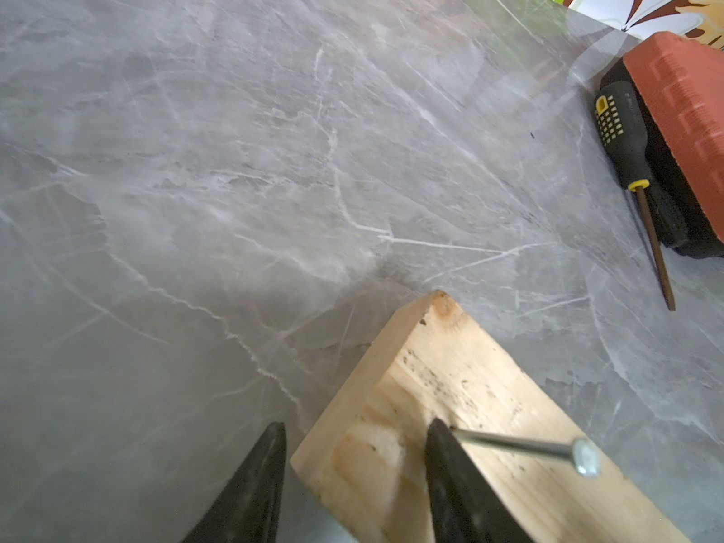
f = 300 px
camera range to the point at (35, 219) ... 112 mm
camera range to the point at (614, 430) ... 182 mm
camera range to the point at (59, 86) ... 130 mm
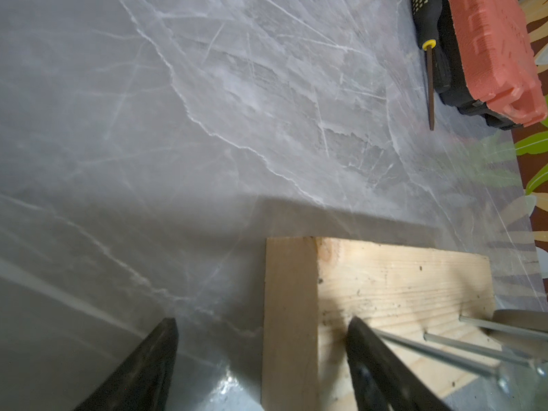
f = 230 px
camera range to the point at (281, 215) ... 139 mm
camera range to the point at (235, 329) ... 114 mm
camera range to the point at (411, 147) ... 247 mm
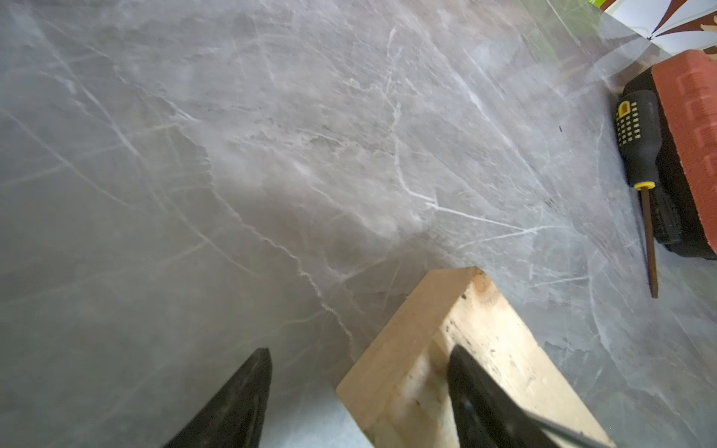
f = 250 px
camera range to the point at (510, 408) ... 66 mm
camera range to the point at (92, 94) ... 111 mm
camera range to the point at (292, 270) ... 124 mm
